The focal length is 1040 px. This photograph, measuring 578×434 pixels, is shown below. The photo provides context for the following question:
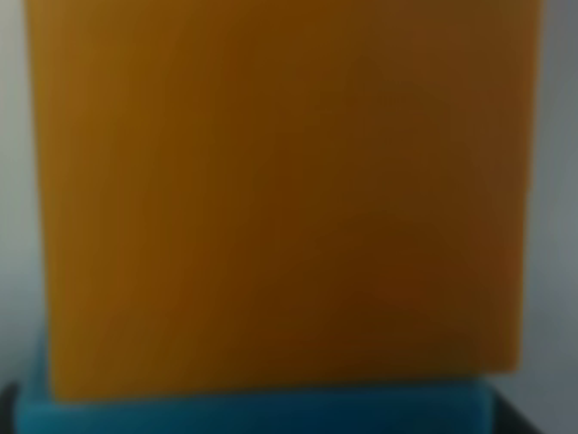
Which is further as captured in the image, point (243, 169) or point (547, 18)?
point (547, 18)

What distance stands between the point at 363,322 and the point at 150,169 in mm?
22

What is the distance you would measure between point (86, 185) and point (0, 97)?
1.52 inches

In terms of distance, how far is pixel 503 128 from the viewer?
0.085 m

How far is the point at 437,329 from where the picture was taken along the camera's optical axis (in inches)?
3.50

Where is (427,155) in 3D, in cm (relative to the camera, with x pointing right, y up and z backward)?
(1.1, 0.5, -8.3)

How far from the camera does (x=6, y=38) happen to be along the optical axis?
0.362 feet

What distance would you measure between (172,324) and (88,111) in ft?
0.061

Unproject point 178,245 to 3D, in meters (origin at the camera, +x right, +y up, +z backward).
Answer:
(-0.009, -0.002, -0.081)

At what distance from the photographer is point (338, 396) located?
0.090 meters

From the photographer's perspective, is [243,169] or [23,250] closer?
[243,169]

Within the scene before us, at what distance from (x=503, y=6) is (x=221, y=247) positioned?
0.093ft

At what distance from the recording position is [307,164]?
0.264ft

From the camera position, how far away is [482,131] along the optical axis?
3.31 inches

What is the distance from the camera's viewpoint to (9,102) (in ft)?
0.370

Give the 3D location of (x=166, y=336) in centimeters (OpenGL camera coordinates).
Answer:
(-1.0, -1.0, -8.4)

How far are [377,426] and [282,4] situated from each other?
0.038 meters

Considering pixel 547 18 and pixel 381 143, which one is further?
pixel 547 18

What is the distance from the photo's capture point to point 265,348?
0.086 m

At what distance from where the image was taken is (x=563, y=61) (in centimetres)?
12.3
